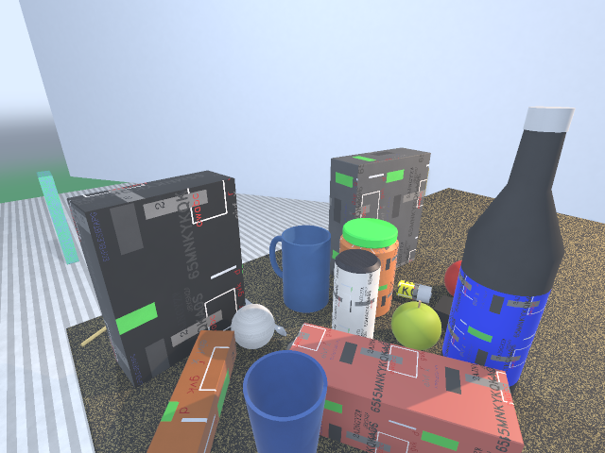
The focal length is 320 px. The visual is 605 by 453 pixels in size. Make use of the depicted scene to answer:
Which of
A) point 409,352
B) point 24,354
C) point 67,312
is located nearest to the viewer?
point 409,352

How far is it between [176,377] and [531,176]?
16.47 inches

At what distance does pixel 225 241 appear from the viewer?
406mm

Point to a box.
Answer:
(379, 194)

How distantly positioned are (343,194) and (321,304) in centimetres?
17.4

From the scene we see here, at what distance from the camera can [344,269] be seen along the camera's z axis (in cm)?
35.8

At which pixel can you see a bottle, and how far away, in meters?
(511, 256), 0.270 meters

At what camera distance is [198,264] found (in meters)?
0.386

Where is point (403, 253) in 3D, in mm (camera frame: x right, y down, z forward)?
(189, 51, 609)

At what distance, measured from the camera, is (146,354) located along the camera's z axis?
36.7 cm

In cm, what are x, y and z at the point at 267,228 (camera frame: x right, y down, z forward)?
(-31.7, 2.2, 297.7)

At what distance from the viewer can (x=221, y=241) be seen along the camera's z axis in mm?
402

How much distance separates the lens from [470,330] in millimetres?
315

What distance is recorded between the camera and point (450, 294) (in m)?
0.534

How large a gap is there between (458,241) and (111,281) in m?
0.668

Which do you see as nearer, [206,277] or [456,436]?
[456,436]

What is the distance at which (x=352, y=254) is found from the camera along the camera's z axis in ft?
1.256

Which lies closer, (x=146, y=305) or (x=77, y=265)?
(x=146, y=305)

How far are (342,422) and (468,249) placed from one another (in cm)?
20.0
